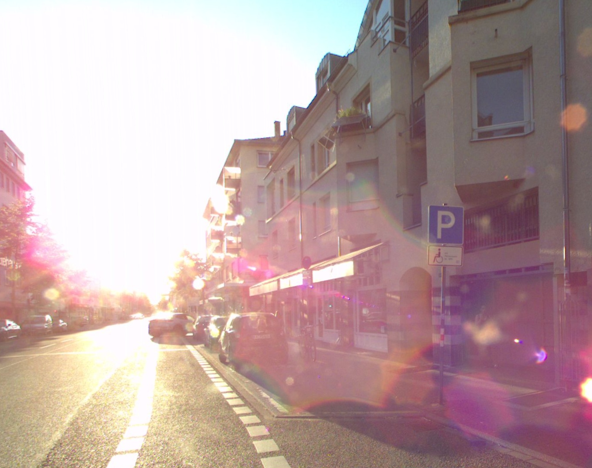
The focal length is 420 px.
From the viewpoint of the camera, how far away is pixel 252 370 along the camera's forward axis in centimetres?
1156

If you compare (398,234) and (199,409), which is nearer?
(199,409)

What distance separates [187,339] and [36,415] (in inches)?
850

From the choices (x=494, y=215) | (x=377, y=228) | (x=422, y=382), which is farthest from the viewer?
(x=377, y=228)

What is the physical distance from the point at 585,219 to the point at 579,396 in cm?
299

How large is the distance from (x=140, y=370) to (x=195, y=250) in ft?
89.0

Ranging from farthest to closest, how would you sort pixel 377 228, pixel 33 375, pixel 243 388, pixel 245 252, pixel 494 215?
pixel 245 252 > pixel 377 228 > pixel 33 375 > pixel 494 215 > pixel 243 388

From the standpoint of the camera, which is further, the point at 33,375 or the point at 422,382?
the point at 33,375

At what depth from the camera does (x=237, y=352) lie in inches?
471

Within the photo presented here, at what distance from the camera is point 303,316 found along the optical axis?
831 inches

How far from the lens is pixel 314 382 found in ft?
29.8

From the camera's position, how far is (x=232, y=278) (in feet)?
146

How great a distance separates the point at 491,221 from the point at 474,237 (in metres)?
0.66

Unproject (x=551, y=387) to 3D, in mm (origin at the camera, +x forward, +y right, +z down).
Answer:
(6544, 4618, 2668)

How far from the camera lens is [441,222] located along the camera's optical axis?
6.39 metres

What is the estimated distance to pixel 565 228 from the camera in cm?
668

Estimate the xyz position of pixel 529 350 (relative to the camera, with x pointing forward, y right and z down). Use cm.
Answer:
(899, 563, 270)

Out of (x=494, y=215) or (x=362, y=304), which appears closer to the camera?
(x=494, y=215)

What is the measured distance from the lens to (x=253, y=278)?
3838cm

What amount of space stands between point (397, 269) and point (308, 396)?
6088 mm

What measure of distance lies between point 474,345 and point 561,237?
7.36m

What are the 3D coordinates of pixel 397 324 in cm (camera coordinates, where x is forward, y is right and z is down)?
(1233, 314, 268)

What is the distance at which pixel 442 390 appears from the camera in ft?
23.6
